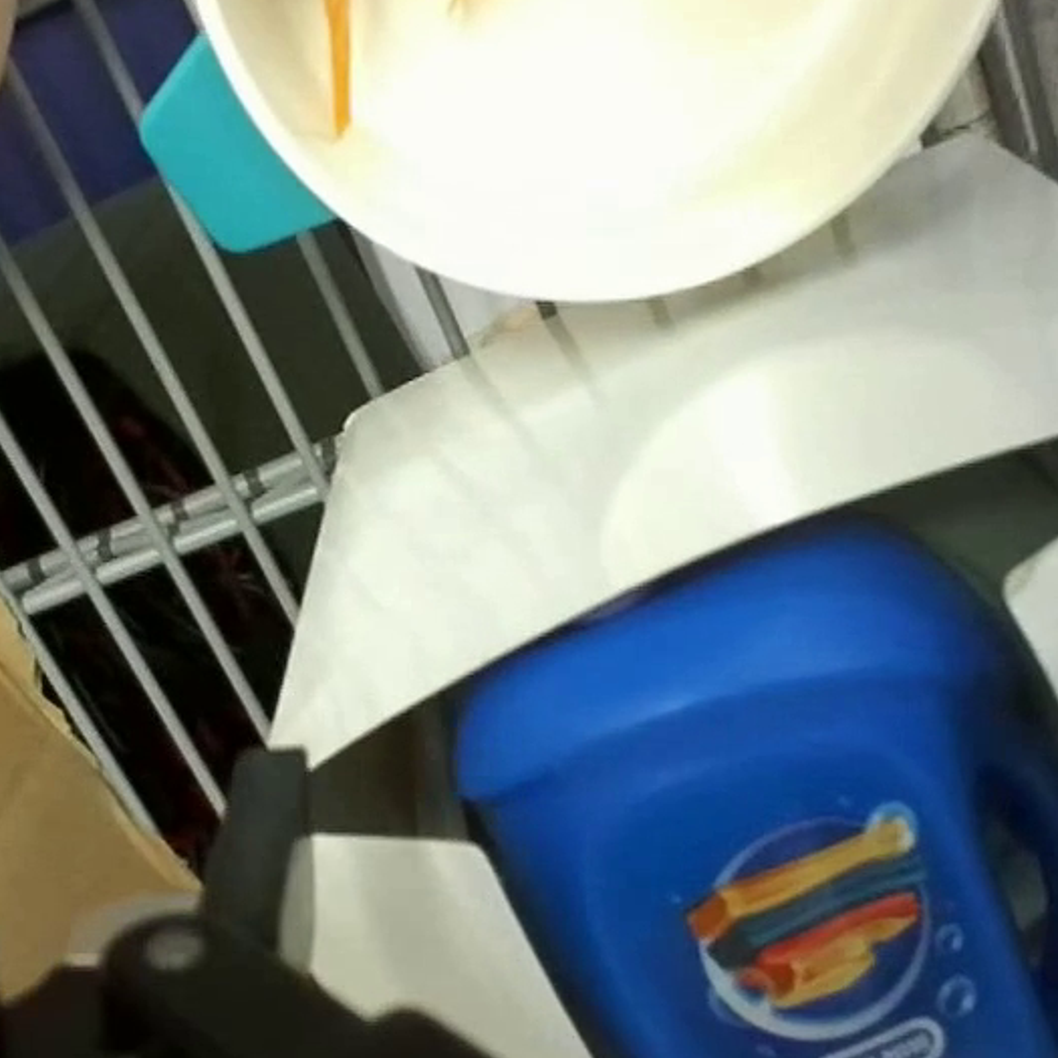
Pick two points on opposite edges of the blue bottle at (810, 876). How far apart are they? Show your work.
Physical span ≈ 7.0 cm
Edges: (561, 995), (1054, 760)
Span in pixels = √((1054 - 561)² + (995 - 760)²) = 546 px
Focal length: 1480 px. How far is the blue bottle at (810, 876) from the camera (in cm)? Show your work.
Distance from the camera = focal length · physical span / span in pixels = 1480 · 7.0 / 546 = 19.0 cm
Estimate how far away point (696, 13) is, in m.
0.268
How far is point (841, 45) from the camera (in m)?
0.256
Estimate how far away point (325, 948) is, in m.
0.196
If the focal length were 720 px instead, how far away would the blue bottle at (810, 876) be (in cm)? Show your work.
Distance from the camera = focal length · physical span / span in pixels = 720 · 7.0 / 546 = 9.2 cm
